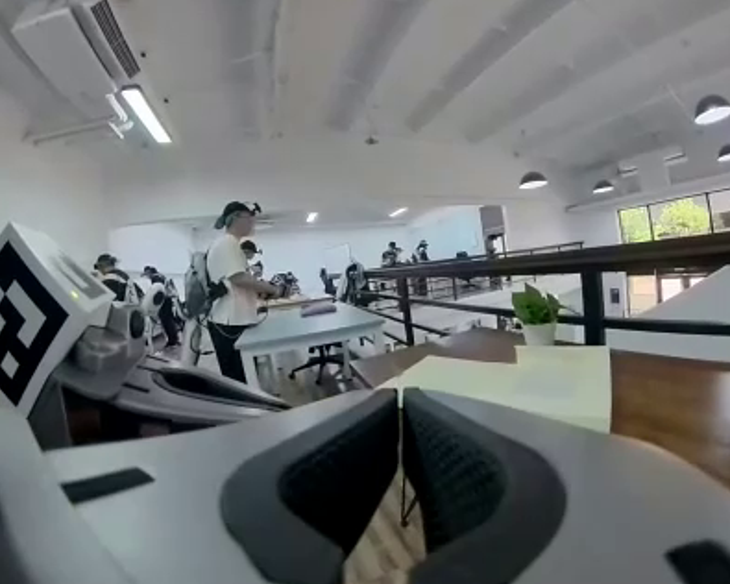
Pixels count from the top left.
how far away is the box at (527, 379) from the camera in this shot about 23.2 inches
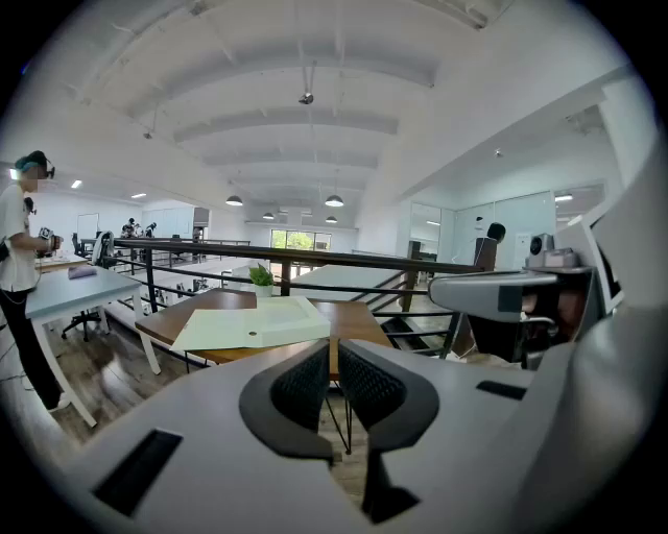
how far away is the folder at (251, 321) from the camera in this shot about 22.5 inches
